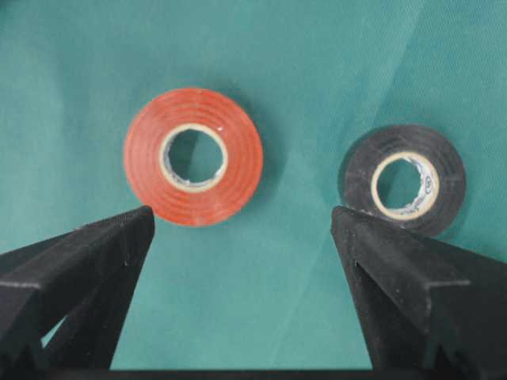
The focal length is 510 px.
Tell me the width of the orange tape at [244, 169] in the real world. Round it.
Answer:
~7 centimeters
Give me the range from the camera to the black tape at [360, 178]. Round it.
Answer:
~27 centimeters
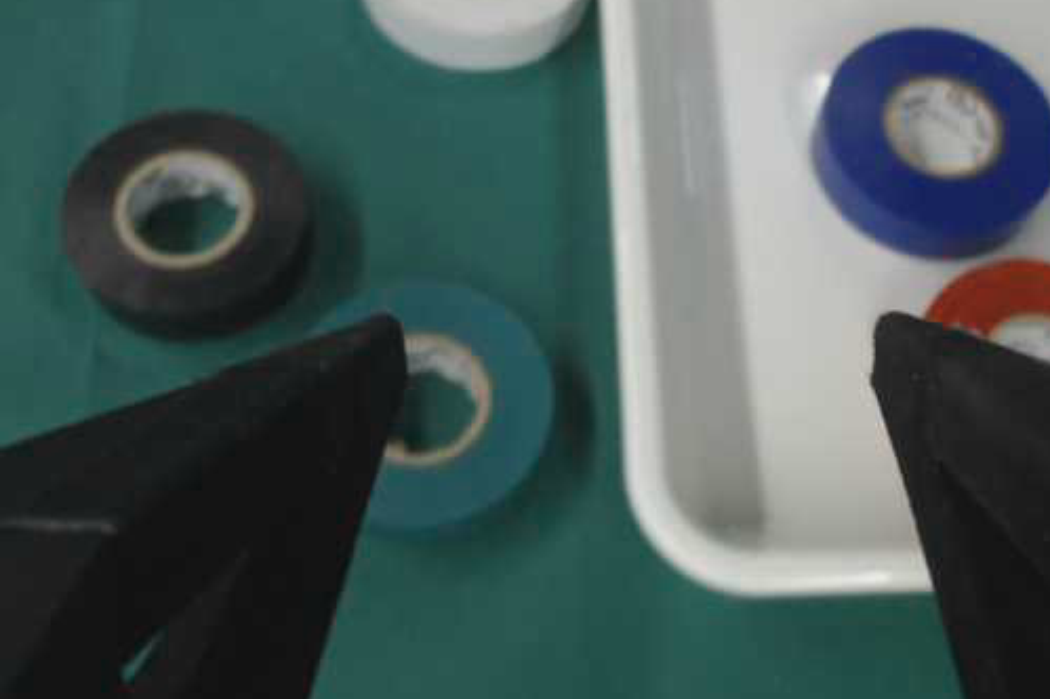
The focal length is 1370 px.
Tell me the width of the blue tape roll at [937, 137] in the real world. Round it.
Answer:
~7 centimeters
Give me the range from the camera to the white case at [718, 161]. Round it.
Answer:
~43 centimeters
